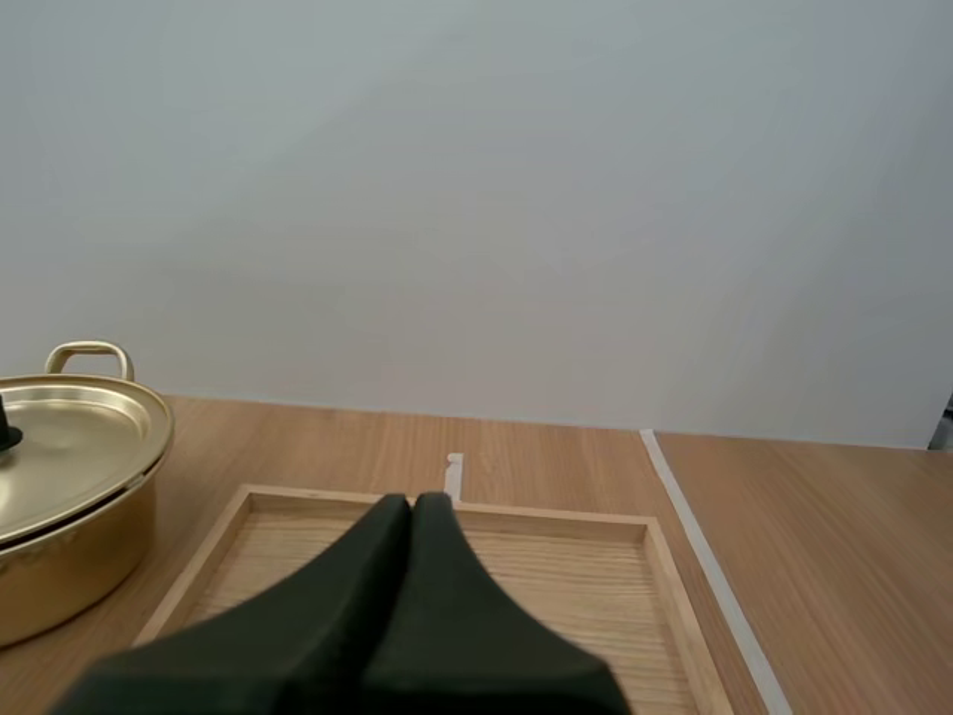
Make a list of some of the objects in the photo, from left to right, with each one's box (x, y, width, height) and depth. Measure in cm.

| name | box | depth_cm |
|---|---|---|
| gold metal pot | [0, 341, 173, 305] | 28.9 |
| wooden tray | [136, 486, 595, 229] | 32.2 |

